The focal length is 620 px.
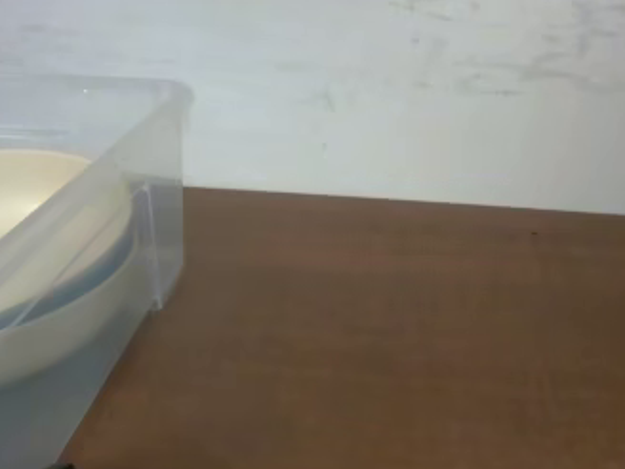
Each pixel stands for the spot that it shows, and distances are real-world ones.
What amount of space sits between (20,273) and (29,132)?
27.1 centimetres

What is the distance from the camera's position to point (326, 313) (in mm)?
439

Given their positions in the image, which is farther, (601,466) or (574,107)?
(574,107)

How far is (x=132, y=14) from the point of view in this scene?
59.7 cm

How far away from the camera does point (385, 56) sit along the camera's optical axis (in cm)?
57.1

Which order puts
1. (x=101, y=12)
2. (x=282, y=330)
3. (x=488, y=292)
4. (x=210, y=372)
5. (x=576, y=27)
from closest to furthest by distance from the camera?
1. (x=210, y=372)
2. (x=282, y=330)
3. (x=488, y=292)
4. (x=576, y=27)
5. (x=101, y=12)

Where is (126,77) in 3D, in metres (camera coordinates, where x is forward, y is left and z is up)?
(0.624, 0.175, 0.149)

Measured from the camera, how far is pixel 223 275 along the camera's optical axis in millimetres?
492

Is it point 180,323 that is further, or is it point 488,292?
point 488,292

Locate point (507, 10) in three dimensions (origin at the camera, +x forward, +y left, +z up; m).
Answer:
(0.530, -0.170, 0.194)

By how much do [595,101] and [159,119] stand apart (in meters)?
0.387

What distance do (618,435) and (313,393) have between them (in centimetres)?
17.6

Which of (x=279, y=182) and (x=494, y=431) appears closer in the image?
(x=494, y=431)

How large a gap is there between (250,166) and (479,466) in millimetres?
407

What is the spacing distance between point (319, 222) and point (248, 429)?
267 millimetres

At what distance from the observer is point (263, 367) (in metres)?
0.388

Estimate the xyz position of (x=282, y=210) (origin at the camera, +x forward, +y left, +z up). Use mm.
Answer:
(599, 26, 22)

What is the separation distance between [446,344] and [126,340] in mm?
209

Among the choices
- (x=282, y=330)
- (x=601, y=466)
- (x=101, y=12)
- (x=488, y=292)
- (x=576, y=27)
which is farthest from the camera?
(x=101, y=12)

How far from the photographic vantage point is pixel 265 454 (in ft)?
1.063

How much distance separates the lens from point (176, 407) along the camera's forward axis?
0.359m

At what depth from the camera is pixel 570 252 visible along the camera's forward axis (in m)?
0.518

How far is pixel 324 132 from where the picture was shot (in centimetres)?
61.1
